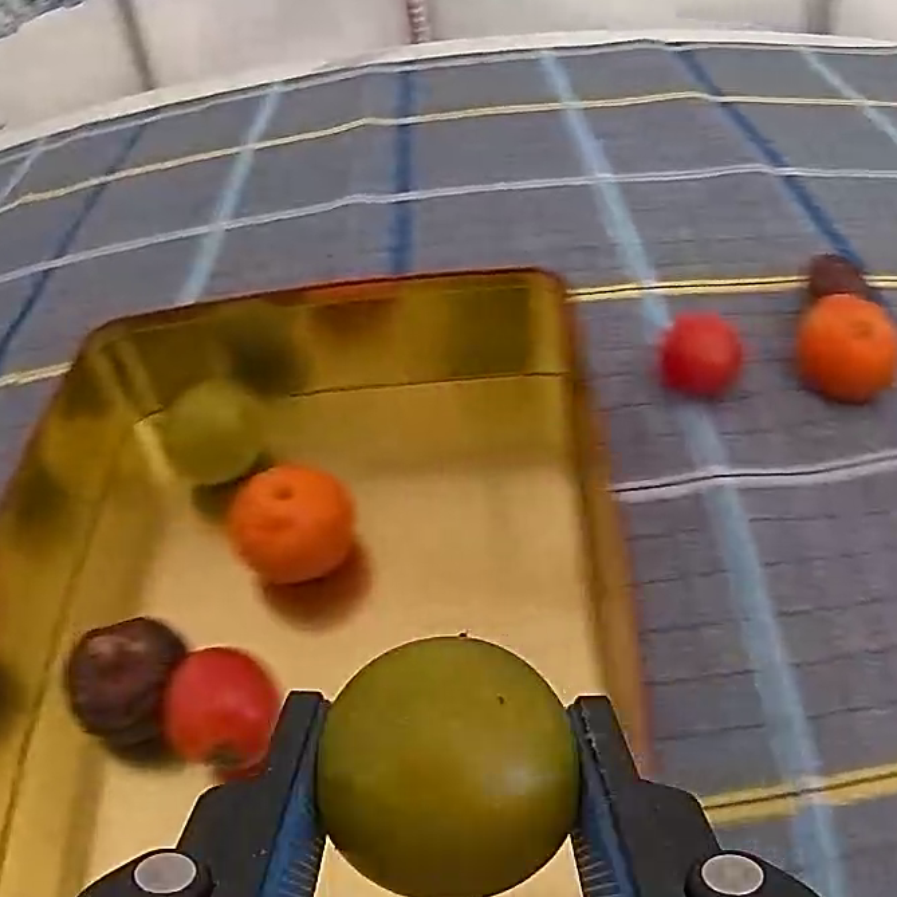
Q: If a push sent the green fruit located at 451,776 sliding toward the red fruit located at 220,697, which direction would it head from the camera's viewpoint, left or right?
A: left
Q: Which piece, right or left, would the green fruit located at 451,776 land in if the picture were sliced top to bottom at a point between the green fruit located at 451,776 and the red fruit located at 220,697?
A: right
Q: Would the test x < width / 2 evaluate to true for the orange fruit located at 294,516?
A: yes
Q: If a gradient fades the image to black at its bottom edge, which of the green fruit located at 451,776 or the orange fruit located at 294,516 would be dimmed more?
A: the green fruit
Q: To back away from the orange fruit located at 294,516, should the gripper move toward the right or left side of the image?
A: right
